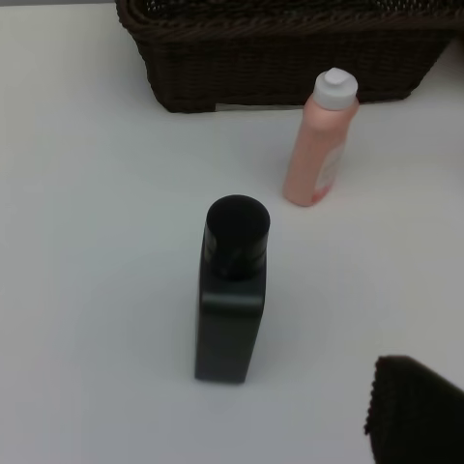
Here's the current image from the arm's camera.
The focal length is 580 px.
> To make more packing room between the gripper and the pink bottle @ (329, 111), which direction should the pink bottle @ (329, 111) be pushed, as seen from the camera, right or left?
Right
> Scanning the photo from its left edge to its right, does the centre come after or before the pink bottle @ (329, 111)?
Before
